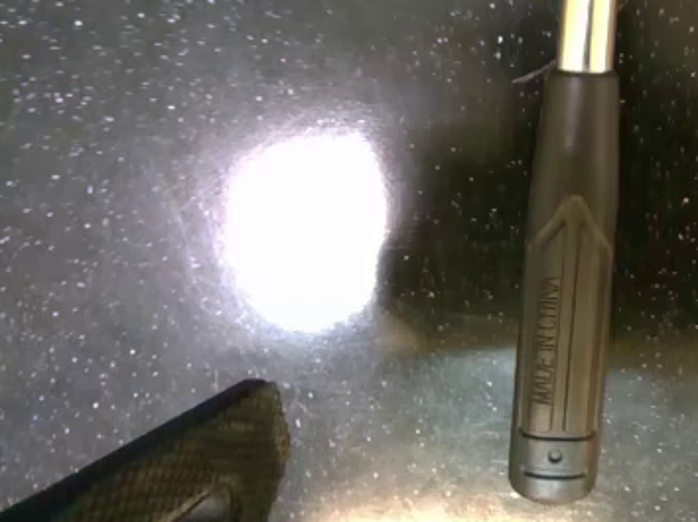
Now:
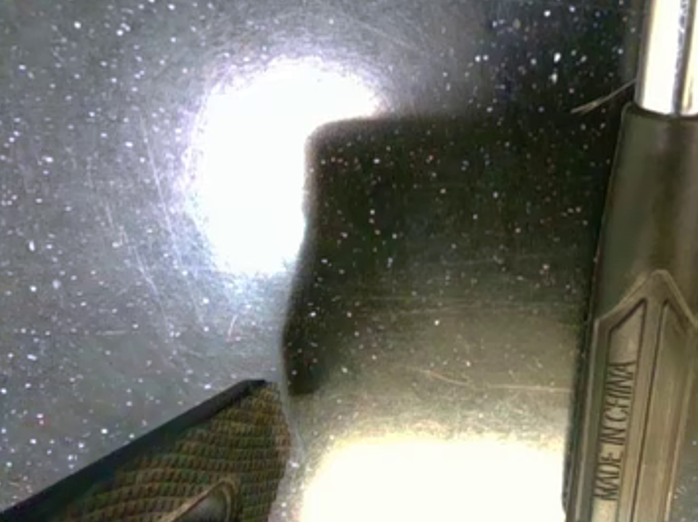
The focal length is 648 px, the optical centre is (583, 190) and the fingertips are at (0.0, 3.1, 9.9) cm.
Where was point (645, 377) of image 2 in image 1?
[568, 288]
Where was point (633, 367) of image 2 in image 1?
[558, 280]
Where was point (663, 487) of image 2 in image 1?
[590, 396]
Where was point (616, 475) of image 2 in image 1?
[548, 380]
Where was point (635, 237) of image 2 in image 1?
[556, 173]
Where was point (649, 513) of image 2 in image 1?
[579, 419]
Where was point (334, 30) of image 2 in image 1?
[331, 18]
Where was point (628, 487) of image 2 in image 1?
[559, 391]
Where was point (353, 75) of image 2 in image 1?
[345, 53]
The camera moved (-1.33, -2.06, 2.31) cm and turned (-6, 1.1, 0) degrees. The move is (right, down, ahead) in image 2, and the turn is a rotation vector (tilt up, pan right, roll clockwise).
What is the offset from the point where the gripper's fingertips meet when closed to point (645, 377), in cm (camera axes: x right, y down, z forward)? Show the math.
In image 1: (568, 288)
Lens distortion: small
Corrected for the turn = (568, 288) rotated by (6, -1.1, 0) degrees = (556, 219)
Disparity in y = 219 - 377 = -158 px
Pixels from centre = 219 - 190 = 29 px
Depth = (focal length · move down - pixels from centre · move ahead) / disparity = (648 · (-2.06) - 29 · 2.31) / (-158) = (-1334.88 - 66.99) / (-158) = -1401.87 / (-158) = 8.9 cm
Right of the camera = (x - centre x) · depth / focal length = (645 - 583) · 8.9 / 648 = 0.9 cm
Down from the camera = (y - centre y) · depth / focal length = (377 - 190) · 8.9 / 648 = 2.6 cm
Offset = (right, down, depth) - fingertips = (0.9, 2.6, 8.9) - (0.0, 3.1, 9.9) = (0.9, -0.5, -1.0) cm
Between the fingers? yes
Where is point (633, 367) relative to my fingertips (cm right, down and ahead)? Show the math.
In image 1: (558, 280)
Lens distortion: small
Corrected for the turn = (558, 280) rotated by (6, -1.1, 0) degrees = (546, 212)
Disparity in y = 212 - 367 = -155 px
Pixels from centre = 212 - 190 = 22 px
Depth = (focal length · move down - pixels from centre · move ahead) / disparity = (648 · (-2.06) - 22 · 2.31) / (-155) = (-1334.88 - 50.82) / (-155) = -1385.7 / (-155) = 8.9 cm
Right of the camera = (x - centre x) · depth / focal length = (633 - 583) · 8.9 / 648 = 0.7 cm
Down from the camera = (y - centre y) · depth / focal length = (367 - 190) · 8.9 / 648 = 2.4 cm
Offset = (right, down, depth) - fingertips = (0.7, 2.4, 8.9) - (0.0, 3.1, 9.9) = (0.7, -0.7, -1.0) cm
Between the fingers? maybe
